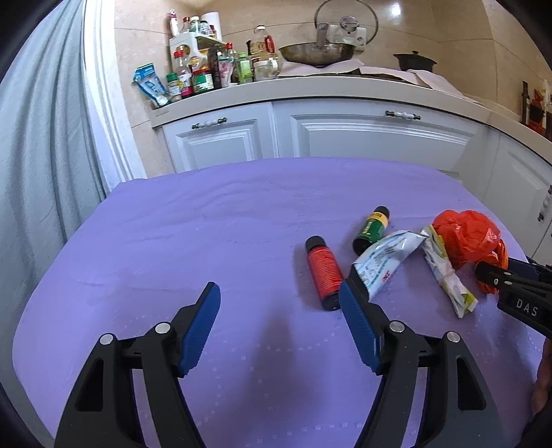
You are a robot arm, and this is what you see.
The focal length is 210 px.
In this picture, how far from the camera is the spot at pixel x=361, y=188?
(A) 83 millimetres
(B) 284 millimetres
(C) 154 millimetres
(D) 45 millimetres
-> (B) 284 millimetres
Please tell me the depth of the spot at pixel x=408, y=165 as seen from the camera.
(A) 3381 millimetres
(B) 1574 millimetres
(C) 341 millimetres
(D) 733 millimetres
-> (C) 341 millimetres
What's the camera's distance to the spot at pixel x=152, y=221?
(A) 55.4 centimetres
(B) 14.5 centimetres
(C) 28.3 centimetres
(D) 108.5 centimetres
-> (C) 28.3 centimetres
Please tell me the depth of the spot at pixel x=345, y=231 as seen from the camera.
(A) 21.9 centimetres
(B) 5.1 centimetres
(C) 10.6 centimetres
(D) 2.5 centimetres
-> (A) 21.9 centimetres
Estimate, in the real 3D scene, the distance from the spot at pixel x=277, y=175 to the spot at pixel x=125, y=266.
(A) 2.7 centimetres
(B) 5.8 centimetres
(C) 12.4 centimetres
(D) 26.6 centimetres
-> (D) 26.6 centimetres
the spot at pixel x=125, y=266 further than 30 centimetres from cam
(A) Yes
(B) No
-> (B) No
